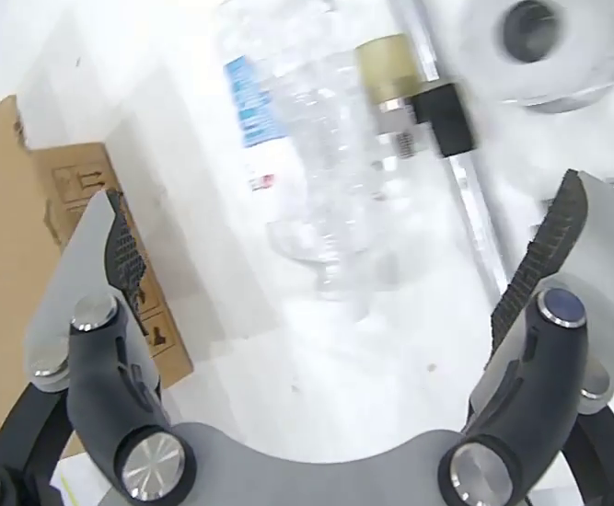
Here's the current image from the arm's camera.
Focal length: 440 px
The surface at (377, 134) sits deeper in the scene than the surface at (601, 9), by 4.6 inches.
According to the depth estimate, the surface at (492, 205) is 8.1 inches from the camera.
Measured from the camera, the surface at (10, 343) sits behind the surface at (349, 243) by 2.7 inches.
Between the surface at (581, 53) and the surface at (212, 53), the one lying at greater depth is the surface at (212, 53).
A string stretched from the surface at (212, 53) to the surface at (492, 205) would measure 8.3 inches.
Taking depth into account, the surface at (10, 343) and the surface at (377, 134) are 10.6 inches apart.
